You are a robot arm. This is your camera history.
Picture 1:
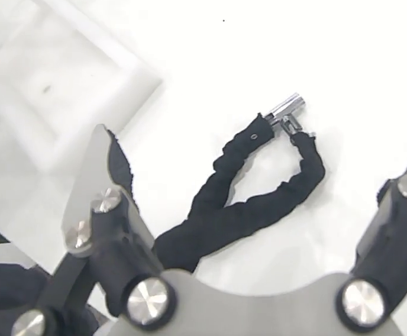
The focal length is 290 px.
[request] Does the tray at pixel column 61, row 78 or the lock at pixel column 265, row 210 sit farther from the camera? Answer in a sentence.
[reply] Comparing how far the tray at pixel column 61, row 78 and the lock at pixel column 265, row 210 are from the camera, the farther is the tray.
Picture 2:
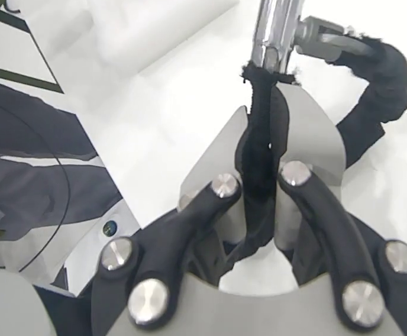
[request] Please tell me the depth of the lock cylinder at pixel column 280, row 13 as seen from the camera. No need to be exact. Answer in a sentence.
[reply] The lock cylinder at pixel column 280, row 13 sits 11 centimetres from the camera.
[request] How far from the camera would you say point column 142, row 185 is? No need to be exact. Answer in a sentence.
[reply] The camera is separated from point column 142, row 185 by 35 centimetres.
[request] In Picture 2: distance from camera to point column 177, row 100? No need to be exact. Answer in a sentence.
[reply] The distance from the camera to point column 177, row 100 comes out to 33 centimetres.
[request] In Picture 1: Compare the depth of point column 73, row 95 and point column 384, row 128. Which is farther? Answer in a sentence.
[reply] Of point column 73, row 95 and point column 384, row 128, the one with the larger depth is point column 73, row 95.
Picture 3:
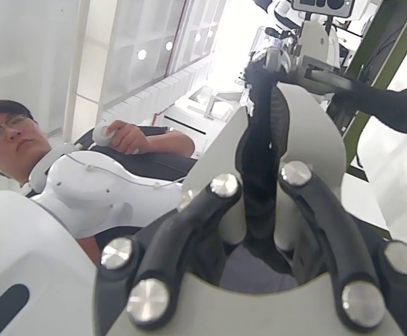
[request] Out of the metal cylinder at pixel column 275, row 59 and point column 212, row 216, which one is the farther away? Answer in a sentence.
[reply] Of the metal cylinder at pixel column 275, row 59 and point column 212, row 216, the more distant from the viewpoint is the metal cylinder at pixel column 275, row 59.
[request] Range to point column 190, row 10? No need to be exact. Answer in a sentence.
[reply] Point column 190, row 10 lies at roughly 589 centimetres from the camera.
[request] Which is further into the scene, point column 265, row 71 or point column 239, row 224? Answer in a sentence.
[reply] Between point column 265, row 71 and point column 239, row 224, the more distant from the lens is point column 265, row 71.
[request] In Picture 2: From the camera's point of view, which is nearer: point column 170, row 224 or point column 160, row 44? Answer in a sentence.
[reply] Of point column 170, row 224 and point column 160, row 44, the one in front from the camera's view is point column 170, row 224.
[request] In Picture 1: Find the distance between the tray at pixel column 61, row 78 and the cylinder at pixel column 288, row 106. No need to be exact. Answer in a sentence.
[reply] The distance from the tray at pixel column 61, row 78 to the cylinder at pixel column 288, row 106 is 30 centimetres.
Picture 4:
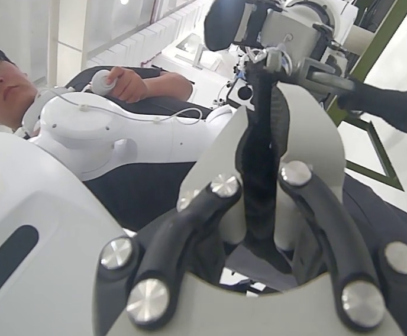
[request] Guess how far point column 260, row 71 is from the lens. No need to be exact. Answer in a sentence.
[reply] Measured from the camera, point column 260, row 71 is 12 centimetres away.
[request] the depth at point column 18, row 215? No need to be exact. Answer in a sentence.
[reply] The distance between the lens and point column 18, row 215 is 30 centimetres.
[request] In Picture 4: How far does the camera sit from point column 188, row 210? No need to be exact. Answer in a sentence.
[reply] The z-distance from the camera to point column 188, row 210 is 9 centimetres.
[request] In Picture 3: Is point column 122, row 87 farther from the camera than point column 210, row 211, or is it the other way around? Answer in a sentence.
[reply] Depth comparison of point column 122, row 87 and point column 210, row 211: the farther is point column 122, row 87.
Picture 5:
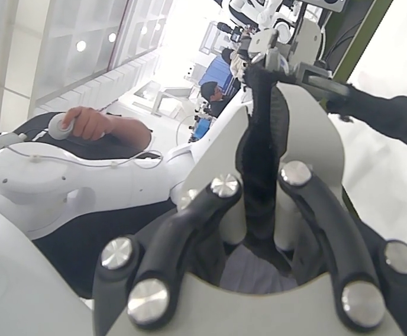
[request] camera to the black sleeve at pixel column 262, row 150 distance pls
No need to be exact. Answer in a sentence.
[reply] The black sleeve at pixel column 262, row 150 lies at roughly 12 centimetres from the camera.
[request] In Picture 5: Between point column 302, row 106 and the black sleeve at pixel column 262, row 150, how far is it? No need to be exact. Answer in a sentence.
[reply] The black sleeve at pixel column 262, row 150 and point column 302, row 106 sit about 3 centimetres from each other.
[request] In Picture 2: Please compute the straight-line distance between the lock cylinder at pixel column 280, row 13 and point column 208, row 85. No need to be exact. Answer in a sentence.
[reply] The distance from the lock cylinder at pixel column 280, row 13 to point column 208, row 85 is 21 centimetres.
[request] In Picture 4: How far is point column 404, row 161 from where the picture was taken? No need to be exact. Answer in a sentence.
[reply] From where the picture was taken, point column 404, row 161 is about 37 centimetres away.
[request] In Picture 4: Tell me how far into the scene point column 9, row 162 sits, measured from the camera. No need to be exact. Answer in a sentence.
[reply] Along the camera's viewing axis, point column 9, row 162 is 33 centimetres out.
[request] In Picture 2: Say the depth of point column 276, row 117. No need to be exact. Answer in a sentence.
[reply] From where the picture was taken, point column 276, row 117 is about 11 centimetres away.
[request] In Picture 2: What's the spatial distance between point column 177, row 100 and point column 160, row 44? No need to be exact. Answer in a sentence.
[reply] The segment joining point column 177, row 100 and point column 160, row 44 has a length of 7 centimetres.
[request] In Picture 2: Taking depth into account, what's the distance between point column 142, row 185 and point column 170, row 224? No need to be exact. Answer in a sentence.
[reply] A string stretched from point column 142, row 185 to point column 170, row 224 would measure 28 centimetres.
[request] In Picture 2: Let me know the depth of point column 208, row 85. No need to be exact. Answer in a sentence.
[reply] The distance between the lens and point column 208, row 85 is 31 centimetres.
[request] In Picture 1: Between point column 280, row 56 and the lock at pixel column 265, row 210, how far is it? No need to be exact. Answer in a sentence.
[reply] In the real scene, the lock at pixel column 265, row 210 and point column 280, row 56 are separated by 17 centimetres, point to point.
